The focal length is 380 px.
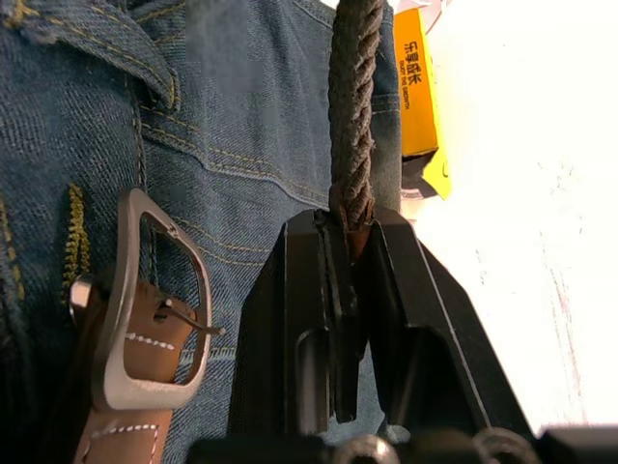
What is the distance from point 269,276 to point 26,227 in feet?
0.183

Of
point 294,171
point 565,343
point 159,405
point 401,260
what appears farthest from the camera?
point 565,343

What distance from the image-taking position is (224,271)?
13.6 centimetres

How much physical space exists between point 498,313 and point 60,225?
560 millimetres

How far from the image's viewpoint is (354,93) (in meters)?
0.074

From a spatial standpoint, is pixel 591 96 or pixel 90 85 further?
pixel 591 96

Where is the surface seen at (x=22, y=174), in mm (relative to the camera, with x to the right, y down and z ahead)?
(-62, -12, 82)

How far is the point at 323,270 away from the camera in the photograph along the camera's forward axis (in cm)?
6.7

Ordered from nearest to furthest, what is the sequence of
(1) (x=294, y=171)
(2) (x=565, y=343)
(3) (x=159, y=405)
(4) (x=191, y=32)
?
(3) (x=159, y=405)
(4) (x=191, y=32)
(1) (x=294, y=171)
(2) (x=565, y=343)

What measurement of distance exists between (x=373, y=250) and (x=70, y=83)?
0.085 m

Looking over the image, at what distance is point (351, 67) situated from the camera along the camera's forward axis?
0.074 meters

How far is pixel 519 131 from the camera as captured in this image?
0.561 meters

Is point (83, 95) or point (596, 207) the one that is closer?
point (83, 95)

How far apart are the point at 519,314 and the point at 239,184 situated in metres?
0.503

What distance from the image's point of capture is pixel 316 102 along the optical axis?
0.251m

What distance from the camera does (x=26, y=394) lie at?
0.078m

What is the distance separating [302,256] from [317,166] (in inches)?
6.54

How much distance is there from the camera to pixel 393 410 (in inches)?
2.61

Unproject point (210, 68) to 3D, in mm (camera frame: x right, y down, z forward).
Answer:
(-39, -63, 151)

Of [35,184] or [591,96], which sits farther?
[591,96]

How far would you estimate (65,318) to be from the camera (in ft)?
0.275

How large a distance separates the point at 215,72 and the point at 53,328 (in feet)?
0.367

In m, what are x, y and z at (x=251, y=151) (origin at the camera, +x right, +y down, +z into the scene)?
(-0.025, -0.034, 0.168)
